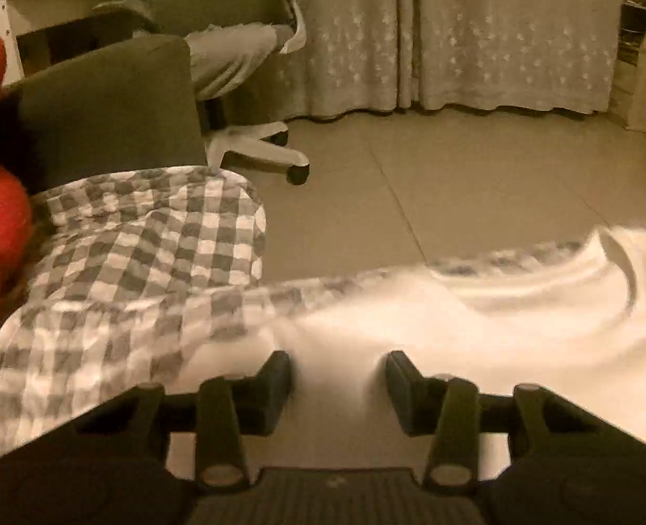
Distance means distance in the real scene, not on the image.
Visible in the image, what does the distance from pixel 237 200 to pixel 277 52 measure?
764 millimetres

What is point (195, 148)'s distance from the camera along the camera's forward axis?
1.400 ft

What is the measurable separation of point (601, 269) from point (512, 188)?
0.966m

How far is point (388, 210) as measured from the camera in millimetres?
981

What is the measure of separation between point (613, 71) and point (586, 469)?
7.204 feet

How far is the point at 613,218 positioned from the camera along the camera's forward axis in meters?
0.916

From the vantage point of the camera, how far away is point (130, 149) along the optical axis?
31.0 cm

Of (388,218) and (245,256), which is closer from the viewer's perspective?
(245,256)

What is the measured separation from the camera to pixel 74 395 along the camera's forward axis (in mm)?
159

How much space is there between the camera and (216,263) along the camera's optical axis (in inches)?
12.43

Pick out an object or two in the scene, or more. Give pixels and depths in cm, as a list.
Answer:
- checkered cover (141, 235): 28.1 cm

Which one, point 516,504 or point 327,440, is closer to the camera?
point 516,504

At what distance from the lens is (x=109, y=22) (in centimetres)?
100.1

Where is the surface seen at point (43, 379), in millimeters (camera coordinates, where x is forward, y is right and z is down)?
(160, -147, 60)

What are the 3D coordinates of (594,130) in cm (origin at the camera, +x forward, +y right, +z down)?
(145.1, 127.1, -63.1)

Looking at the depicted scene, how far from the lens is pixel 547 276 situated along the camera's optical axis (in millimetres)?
193

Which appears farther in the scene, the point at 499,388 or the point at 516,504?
the point at 499,388

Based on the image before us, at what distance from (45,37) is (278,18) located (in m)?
0.748
